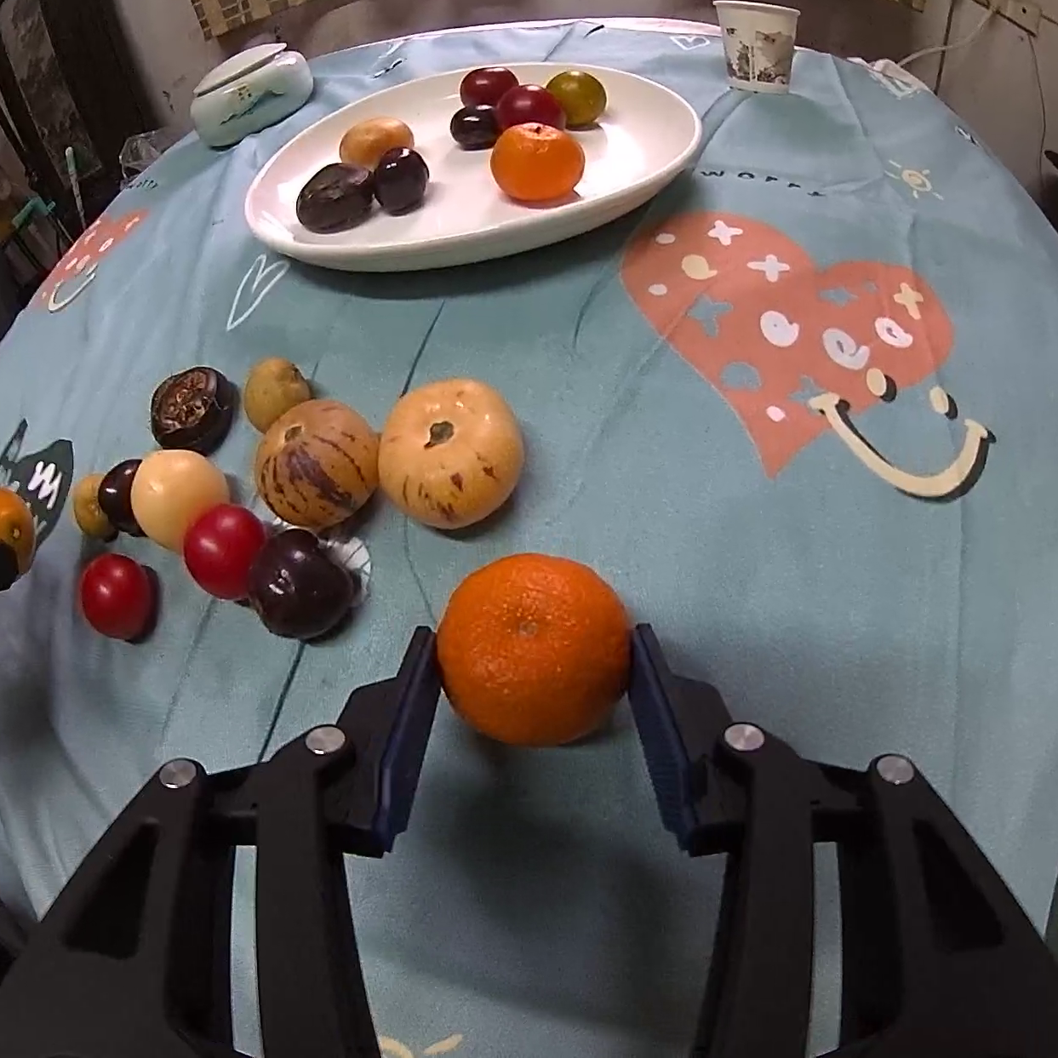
To slide the teal patterned cloth seen at 943,649 away from the centre of the photo, which side of it should you push on, right or left?
Answer:
left
To find the teal patterned cloth seen at 943,649 in a copy of this photo rotated 180 degrees, should you look on the right or left?
Answer:
left
